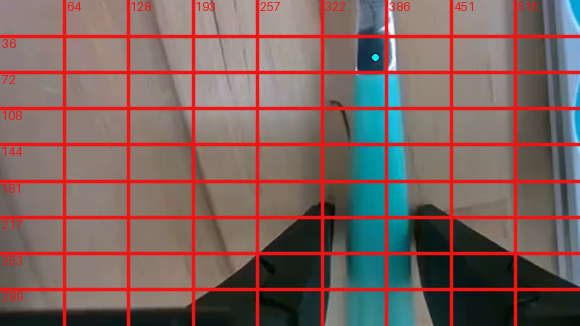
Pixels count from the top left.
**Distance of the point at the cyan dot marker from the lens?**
9.3cm

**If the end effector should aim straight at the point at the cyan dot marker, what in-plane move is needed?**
left 0.3cm; up 4.4cm

